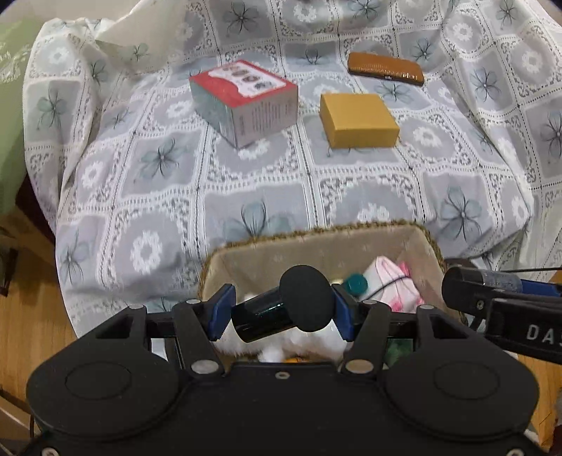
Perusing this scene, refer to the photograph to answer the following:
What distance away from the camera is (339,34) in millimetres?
415

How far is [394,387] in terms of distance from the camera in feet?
0.16

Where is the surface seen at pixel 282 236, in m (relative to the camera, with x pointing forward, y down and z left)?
(0.253, 0.008, 0.000)

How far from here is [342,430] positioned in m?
0.04

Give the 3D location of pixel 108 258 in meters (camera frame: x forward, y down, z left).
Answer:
(0.252, 0.035, 0.200)

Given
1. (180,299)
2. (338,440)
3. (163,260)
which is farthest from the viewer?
(180,299)

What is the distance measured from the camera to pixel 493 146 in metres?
0.31

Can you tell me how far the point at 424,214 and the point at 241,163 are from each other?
0.22 metres

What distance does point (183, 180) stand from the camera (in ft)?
0.96

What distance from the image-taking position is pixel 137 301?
27.3cm

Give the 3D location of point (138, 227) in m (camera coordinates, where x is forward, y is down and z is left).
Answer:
(0.266, -0.001, 0.164)

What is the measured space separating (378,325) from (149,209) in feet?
0.90

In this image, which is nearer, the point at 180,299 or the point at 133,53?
the point at 180,299

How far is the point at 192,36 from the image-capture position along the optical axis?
402 mm

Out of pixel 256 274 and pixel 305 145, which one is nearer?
pixel 256 274

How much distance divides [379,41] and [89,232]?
607mm

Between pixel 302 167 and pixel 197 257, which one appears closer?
pixel 197 257

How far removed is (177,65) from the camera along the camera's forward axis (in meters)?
0.46

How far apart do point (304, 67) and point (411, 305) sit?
451 millimetres

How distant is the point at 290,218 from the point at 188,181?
0.13 meters

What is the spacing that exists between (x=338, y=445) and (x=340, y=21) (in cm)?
57.2

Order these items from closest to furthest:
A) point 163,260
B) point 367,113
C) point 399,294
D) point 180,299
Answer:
point 399,294 → point 163,260 → point 180,299 → point 367,113

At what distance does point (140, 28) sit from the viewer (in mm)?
345
